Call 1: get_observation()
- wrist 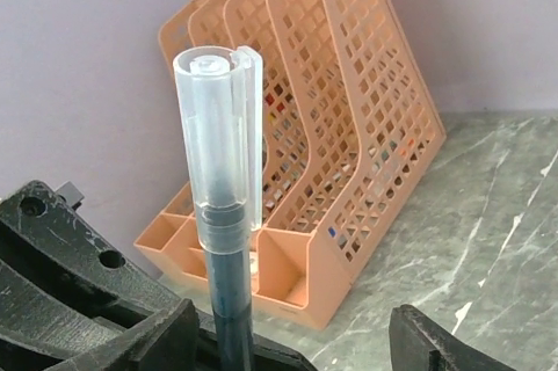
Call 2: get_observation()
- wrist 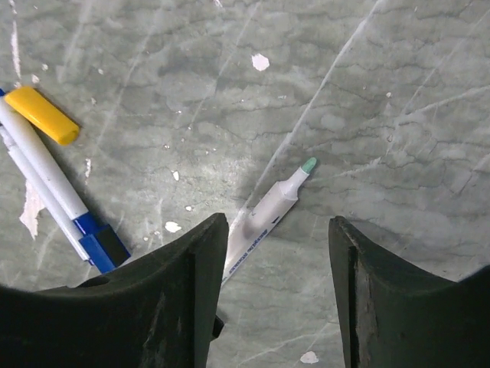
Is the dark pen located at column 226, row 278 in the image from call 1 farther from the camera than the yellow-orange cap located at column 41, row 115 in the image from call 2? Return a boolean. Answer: False
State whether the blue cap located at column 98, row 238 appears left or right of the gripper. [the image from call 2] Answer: Left
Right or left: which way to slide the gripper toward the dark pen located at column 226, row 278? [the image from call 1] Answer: Left
